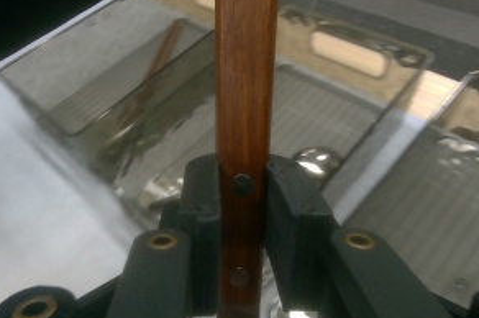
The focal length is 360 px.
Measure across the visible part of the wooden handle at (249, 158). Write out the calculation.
True size ≈ 1.2 cm
Endpoints: (218, 158), (268, 158)
Apparent size = 268 - 218 = 50 px
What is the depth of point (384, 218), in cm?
29.6
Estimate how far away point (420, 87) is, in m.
0.379
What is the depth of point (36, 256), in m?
0.320
